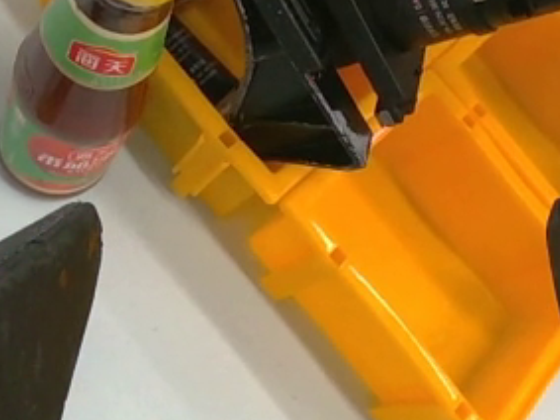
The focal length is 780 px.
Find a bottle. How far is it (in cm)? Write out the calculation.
Location: (90, 56)
Opposite edges: (40, 24), (156, 66)
Span in pixels = √((156 − 40)² + (66 − 24)²) = 123 px
True span ≈ 4.1 cm
Distance from the camera = focal length × true span / span in pixels = 780 × 4.1 / 123 = 26.0 cm
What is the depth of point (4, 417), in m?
0.107
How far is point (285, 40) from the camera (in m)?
0.296
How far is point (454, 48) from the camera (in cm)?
42.1
